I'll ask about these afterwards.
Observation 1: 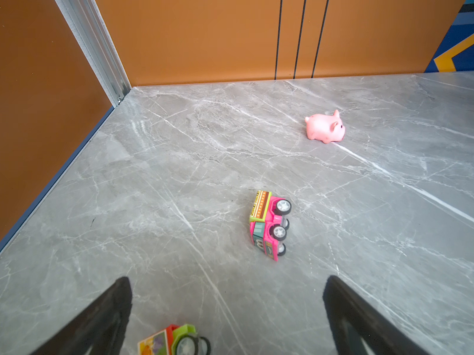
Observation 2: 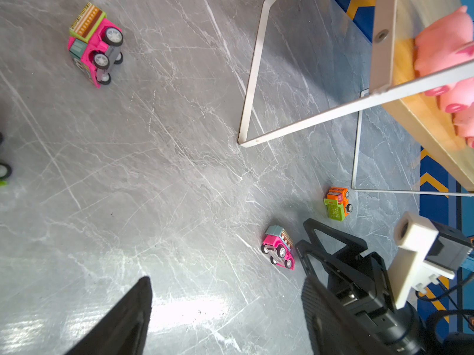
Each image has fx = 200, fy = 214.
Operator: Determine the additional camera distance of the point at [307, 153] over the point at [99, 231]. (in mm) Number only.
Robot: 164
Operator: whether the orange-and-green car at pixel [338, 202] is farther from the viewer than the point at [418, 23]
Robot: yes
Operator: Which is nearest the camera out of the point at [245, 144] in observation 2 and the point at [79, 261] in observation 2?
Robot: point at [79, 261] in observation 2
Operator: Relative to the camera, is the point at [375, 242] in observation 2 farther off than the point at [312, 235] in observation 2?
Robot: yes
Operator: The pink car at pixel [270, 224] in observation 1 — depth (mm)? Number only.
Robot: 162
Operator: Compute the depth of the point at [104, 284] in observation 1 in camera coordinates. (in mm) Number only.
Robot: 167
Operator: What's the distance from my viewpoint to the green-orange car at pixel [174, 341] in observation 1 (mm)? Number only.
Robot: 117
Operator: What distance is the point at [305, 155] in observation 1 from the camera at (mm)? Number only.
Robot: 246
